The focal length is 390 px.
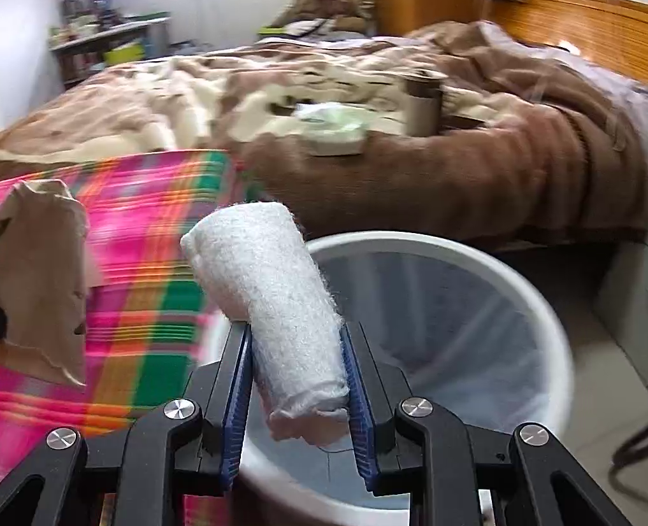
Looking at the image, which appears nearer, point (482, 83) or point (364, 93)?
point (364, 93)

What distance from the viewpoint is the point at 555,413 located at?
187 mm

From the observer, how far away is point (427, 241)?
32.1cm

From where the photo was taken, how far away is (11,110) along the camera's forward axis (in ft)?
4.785

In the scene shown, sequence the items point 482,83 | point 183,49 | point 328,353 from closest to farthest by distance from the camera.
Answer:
1. point 328,353
2. point 482,83
3. point 183,49

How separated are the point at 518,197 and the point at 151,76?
1263 mm

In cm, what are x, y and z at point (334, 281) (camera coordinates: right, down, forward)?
(0.9, 1.6, 33.7)

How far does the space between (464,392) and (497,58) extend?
116.1 centimetres

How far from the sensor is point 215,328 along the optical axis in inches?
10.02

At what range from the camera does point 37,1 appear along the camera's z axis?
148.0 cm

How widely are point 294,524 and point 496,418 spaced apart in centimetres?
16.8

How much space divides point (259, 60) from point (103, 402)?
1361 mm

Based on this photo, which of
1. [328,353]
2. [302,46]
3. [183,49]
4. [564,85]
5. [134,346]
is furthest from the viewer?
[183,49]

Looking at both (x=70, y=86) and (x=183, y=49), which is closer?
(x=70, y=86)

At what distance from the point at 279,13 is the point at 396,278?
8.464 ft

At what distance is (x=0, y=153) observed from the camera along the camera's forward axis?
0.616m

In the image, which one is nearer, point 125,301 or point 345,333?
point 345,333

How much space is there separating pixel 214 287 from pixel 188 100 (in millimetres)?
821

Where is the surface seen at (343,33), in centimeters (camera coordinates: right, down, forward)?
(14.3, -140.7, 212.6)

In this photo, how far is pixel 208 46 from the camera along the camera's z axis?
2.327 m

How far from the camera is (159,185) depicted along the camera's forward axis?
16.51 inches

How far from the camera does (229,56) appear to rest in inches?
51.08

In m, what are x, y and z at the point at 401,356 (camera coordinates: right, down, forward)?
(0.079, 0.095, 0.389)
